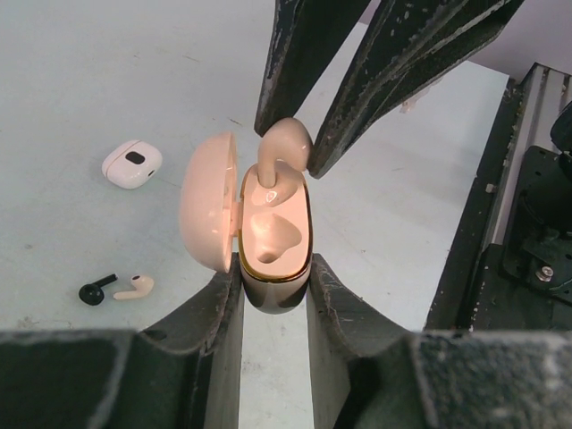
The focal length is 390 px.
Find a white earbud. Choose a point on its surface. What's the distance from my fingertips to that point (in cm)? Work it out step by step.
Where the fingertips would meet: pixel (279, 261), depth ~ 14.9 cm
White earbud: pixel (142, 281), depth ~ 30.3 cm
Forward = object depth - fingertip depth = 30.3 - 14.9 = 15.4 cm
Right of the fingertips ~ -11.1 cm
Down from the fingertips ~ 3.5 cm
Distance = sqrt(forward**2 + right**2 + down**2) = sqrt(15.4**2 + (-11.1)**2 + 3.5**2) = 19.3 cm
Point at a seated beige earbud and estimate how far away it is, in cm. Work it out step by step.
Position in the image: (287, 142)
Edge pixels: (258, 163), (309, 136)
Size in pixels = sqrt((309 - 258)**2 + (163 - 136)**2) = 58 px
Real size ~ 1.9 cm
Depth = focal length * real size / size in pixels = 390 * 1.9 / 58 = 12.8 cm
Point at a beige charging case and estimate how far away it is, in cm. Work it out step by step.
Position in the image: (268, 219)
Edge pixels: (179, 216), (310, 215)
Size in pixels = sqrt((310 - 179)**2 + (216 - 215)**2) = 131 px
Real size ~ 4.1 cm
Depth = focal length * real size / size in pixels = 390 * 4.1 / 131 = 12.2 cm
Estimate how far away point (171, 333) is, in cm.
7.5
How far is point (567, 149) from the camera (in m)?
0.32
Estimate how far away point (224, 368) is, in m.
0.08
